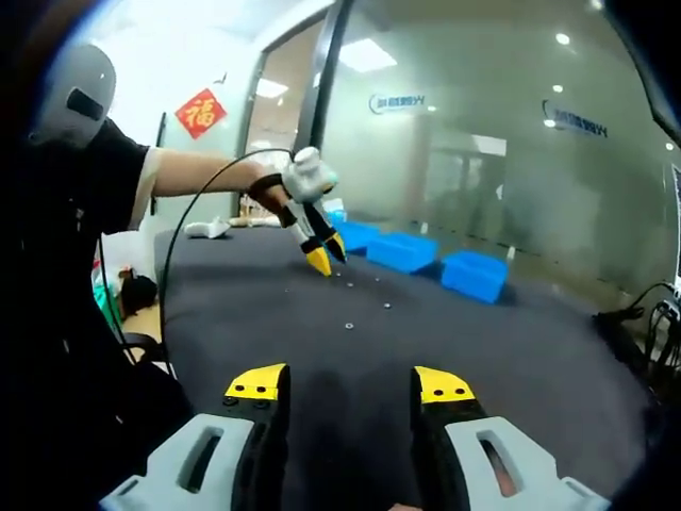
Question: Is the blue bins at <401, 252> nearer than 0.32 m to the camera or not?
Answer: no

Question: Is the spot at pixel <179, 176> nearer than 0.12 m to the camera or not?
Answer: no

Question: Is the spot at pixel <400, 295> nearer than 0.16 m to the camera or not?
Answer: no

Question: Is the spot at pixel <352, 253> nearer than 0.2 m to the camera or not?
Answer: no

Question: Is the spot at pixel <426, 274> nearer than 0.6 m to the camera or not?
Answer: yes

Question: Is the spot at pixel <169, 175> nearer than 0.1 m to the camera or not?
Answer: no

